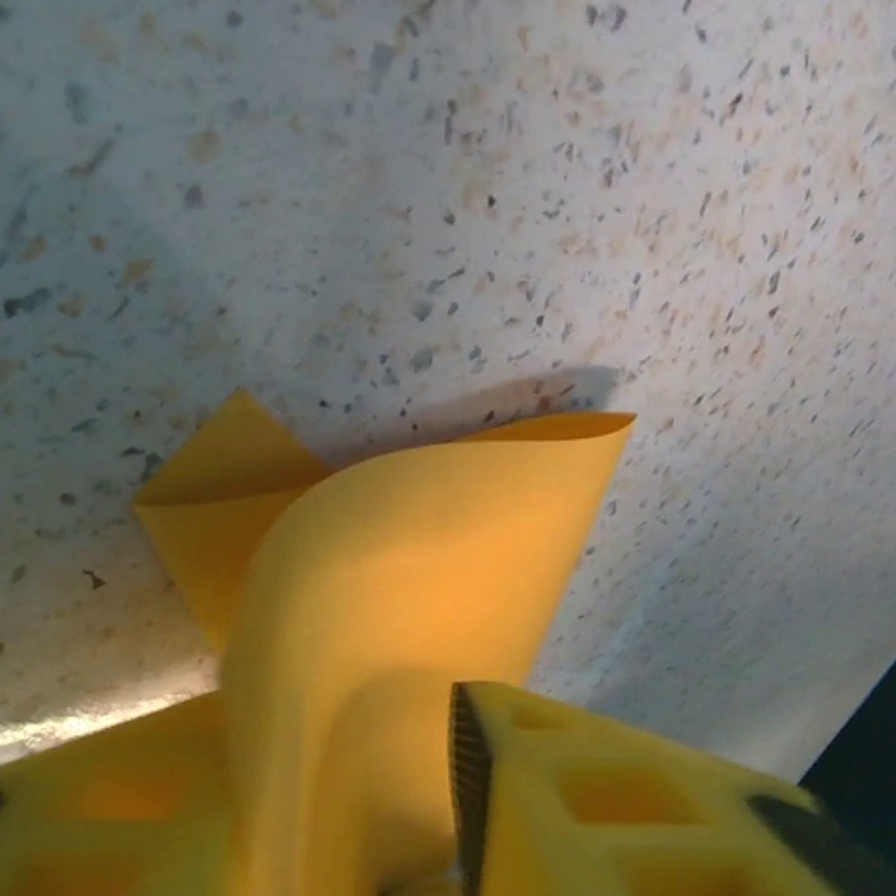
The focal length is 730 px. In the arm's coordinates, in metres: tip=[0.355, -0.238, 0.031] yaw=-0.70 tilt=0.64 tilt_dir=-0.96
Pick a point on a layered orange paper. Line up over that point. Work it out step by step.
Layered orange paper: at (376, 583)
Going straight down, the gripper lands at: (345, 680)
Gap right in the picture ≈ 0.008 m
Gap up in the picture ≈ 0.011 m
Picture right, in the arm's axes = (cos(yaw), sin(yaw)) = (cos(-0.70), sin(-0.70)) = (0.765, -0.644)
Picture up, in the arm's axes = (-sin(yaw), cos(yaw)) = (0.644, 0.765)
Move = gap right · picture right + gap up · picture up = 0.008 · (0.765, -0.644) + 0.011 · (0.644, 0.765) = (0.013, 0.003) m
Goal = tip + move = (0.355, -0.238) + (0.013, 0.003) = (0.368, -0.235) m
Distance to move = √(0.013² + 0.003²) = 0.013 m
Lined up already (within 0.02 m)? 0.013 < 0.02, so yes
